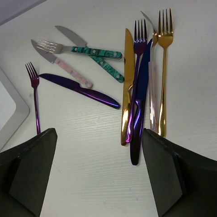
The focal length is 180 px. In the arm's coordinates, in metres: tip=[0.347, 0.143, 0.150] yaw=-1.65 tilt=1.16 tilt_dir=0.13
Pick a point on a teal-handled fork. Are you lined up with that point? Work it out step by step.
Teal-handled fork: pixel (90, 49)
Spot straight below the gripper: (139, 142)
Offset right in the picture: about -0.079 m
Offset up in the picture: about 0.176 m
Picture right, in the arm's axes = (cos(yaw), sin(yaw)) = (cos(-1.65), sin(-1.65)) = (-0.079, -0.997)
Picture up, in the arm's axes = (-sin(yaw), cos(yaw)) = (0.997, -0.079)
Move = offset right * picture right + offset up * picture up = -0.079 * (-0.079, -0.997) + 0.176 * (0.997, -0.079) = (0.182, 0.065) m
Target = tip + move = (0.347, 0.143) + (0.182, 0.065) = (0.529, 0.208) m
Length of the move = sqrt(0.182^2 + 0.065^2) = 0.193 m
Lined up (within 0.02 m)? 0.193 >= 0.02, so no
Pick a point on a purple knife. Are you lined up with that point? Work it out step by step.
Purple knife: pixel (83, 90)
Spot straight below the gripper: (139, 142)
Offset right in the picture: about -0.100 m
Offset up in the picture: about 0.100 m
Picture right, in the arm's axes = (cos(yaw), sin(yaw)) = (cos(-1.65), sin(-1.65)) = (-0.079, -0.997)
Picture up, in the arm's axes = (-sin(yaw), cos(yaw)) = (0.997, -0.079)
Move = offset right * picture right + offset up * picture up = -0.100 * (-0.079, -0.997) + 0.100 * (0.997, -0.079) = (0.108, 0.092) m
Target = tip + move = (0.347, 0.143) + (0.108, 0.092) = (0.455, 0.235) m
Length of the move = sqrt(0.108^2 + 0.092^2) = 0.142 m
Lined up (within 0.02 m)? 0.142 >= 0.02, so no
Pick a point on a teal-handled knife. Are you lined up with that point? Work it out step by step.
Teal-handled knife: pixel (104, 65)
Spot straight below the gripper: (139, 142)
Offset right in the picture: about -0.055 m
Offset up in the picture: about 0.141 m
Picture right, in the arm's axes = (cos(yaw), sin(yaw)) = (cos(-1.65), sin(-1.65)) = (-0.079, -0.997)
Picture up, in the arm's axes = (-sin(yaw), cos(yaw)) = (0.997, -0.079)
Move = offset right * picture right + offset up * picture up = -0.055 * (-0.079, -0.997) + 0.141 * (0.997, -0.079) = (0.145, 0.044) m
Target = tip + move = (0.347, 0.143) + (0.145, 0.044) = (0.492, 0.187) m
Length of the move = sqrt(0.145^2 + 0.044^2) = 0.152 m
Lined up (within 0.02 m)? 0.152 >= 0.02, so no
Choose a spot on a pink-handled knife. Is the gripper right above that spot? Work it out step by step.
Pink-handled knife: pixel (65, 69)
Spot straight below the gripper: (139, 142)
Offset right in the picture: about -0.143 m
Offset up in the picture: about 0.154 m
Picture right, in the arm's axes = (cos(yaw), sin(yaw)) = (cos(-1.65), sin(-1.65)) = (-0.079, -0.997)
Picture up, in the arm's axes = (-sin(yaw), cos(yaw)) = (0.997, -0.079)
Move = offset right * picture right + offset up * picture up = -0.143 * (-0.079, -0.997) + 0.154 * (0.997, -0.079) = (0.165, 0.130) m
Target = tip + move = (0.347, 0.143) + (0.165, 0.130) = (0.512, 0.273) m
Length of the move = sqrt(0.165^2 + 0.130^2) = 0.210 m
Lined up (within 0.02 m)? 0.210 >= 0.02, so no
